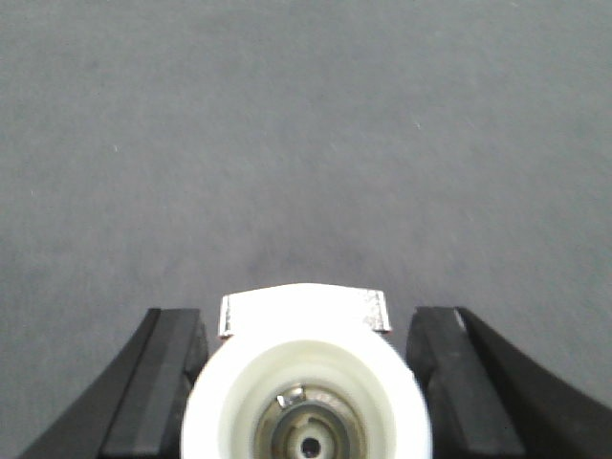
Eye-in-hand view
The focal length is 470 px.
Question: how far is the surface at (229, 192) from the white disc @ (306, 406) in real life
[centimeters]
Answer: approx. 30.2 cm

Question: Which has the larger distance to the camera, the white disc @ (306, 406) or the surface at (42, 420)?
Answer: the surface at (42, 420)

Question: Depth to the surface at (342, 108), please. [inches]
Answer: approx. 17.3 in

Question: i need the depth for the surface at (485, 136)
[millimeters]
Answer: approx. 412 mm

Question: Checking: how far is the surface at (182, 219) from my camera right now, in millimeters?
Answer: approx. 373 mm

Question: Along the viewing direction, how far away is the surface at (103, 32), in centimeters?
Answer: approx. 50.6 cm

